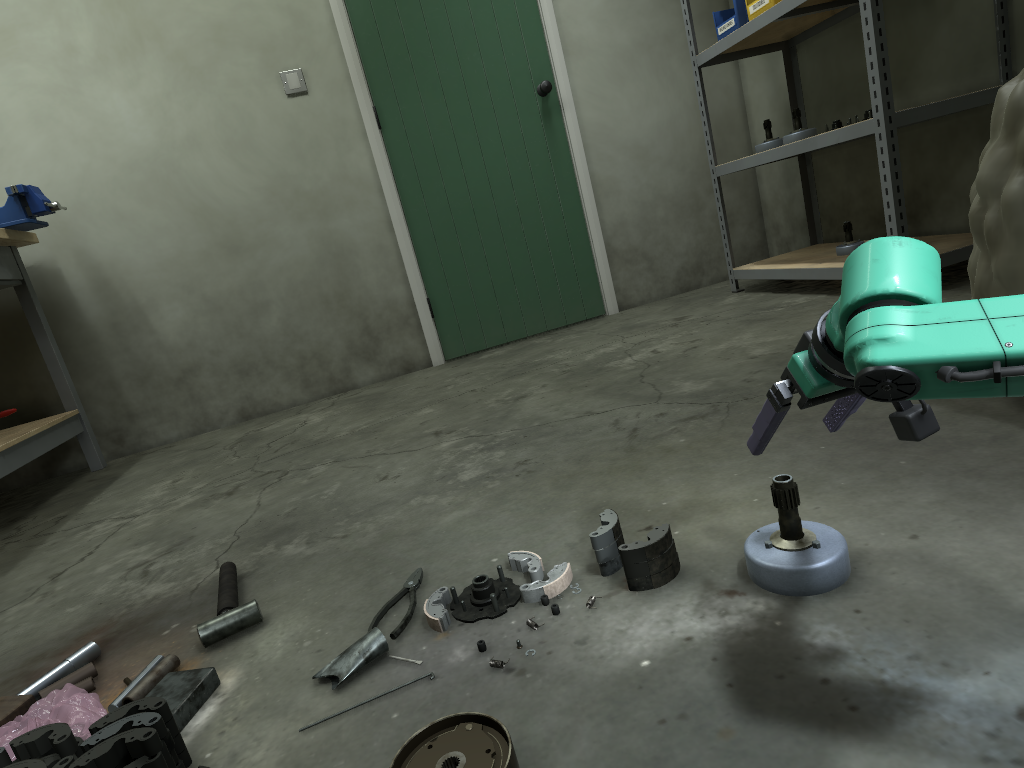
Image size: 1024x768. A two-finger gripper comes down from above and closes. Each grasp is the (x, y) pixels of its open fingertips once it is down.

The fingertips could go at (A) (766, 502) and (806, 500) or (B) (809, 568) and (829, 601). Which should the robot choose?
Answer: A

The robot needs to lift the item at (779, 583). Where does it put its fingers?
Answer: [[763, 505], [809, 502]]

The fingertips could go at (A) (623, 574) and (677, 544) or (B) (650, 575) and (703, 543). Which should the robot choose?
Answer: A

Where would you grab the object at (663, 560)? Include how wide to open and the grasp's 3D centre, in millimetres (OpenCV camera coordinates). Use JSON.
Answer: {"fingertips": [[621, 574], [681, 548]], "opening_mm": 87, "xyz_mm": [176, 222, 807]}

